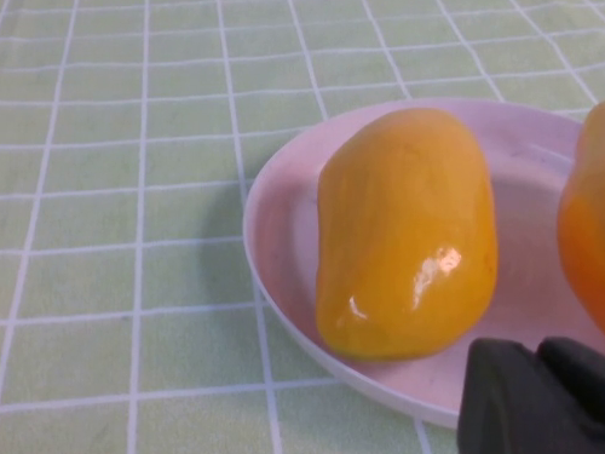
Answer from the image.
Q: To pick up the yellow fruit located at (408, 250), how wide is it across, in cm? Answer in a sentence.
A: To grasp the yellow fruit located at (408, 250), the gripper must open about 5.9 cm.
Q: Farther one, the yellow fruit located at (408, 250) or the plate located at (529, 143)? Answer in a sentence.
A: Between the yellow fruit located at (408, 250) and the plate located at (529, 143), the object deeper in the scene is the plate.
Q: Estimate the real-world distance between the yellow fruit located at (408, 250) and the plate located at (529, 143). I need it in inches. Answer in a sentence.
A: The straight-line distance between the yellow fruit located at (408, 250) and the plate located at (529, 143) is 6.1 in.
